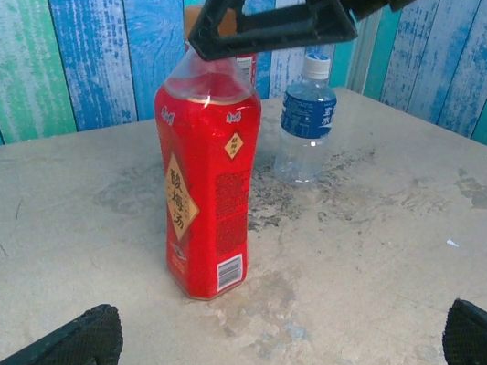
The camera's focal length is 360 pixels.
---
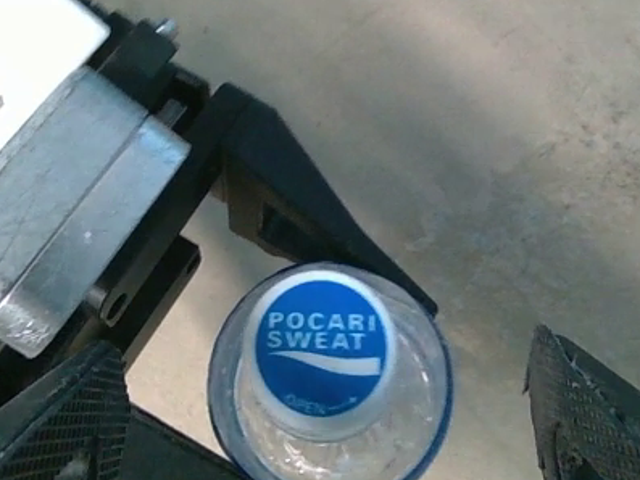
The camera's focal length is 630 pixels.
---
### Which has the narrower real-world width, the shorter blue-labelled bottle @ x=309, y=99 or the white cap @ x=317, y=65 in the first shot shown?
the white cap

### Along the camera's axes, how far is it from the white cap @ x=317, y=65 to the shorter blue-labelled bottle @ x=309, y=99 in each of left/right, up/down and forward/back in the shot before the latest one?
left: 0.8 cm / down: 3.6 cm / forward: 1.0 cm

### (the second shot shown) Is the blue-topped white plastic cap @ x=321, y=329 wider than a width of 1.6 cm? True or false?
true

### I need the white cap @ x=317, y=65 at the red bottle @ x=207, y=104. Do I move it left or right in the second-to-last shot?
left

